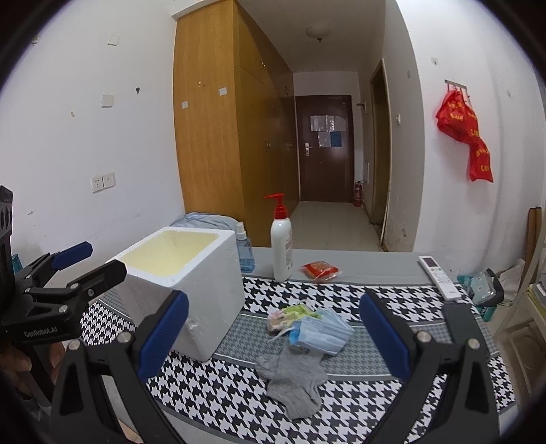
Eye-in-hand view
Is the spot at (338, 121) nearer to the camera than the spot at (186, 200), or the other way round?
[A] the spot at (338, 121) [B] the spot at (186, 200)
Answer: B
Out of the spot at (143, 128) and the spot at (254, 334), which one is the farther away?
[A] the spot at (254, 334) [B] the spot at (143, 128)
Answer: B
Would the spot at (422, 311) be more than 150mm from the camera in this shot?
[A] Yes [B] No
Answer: A
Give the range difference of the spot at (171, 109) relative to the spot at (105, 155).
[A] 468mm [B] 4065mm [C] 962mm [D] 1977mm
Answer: A
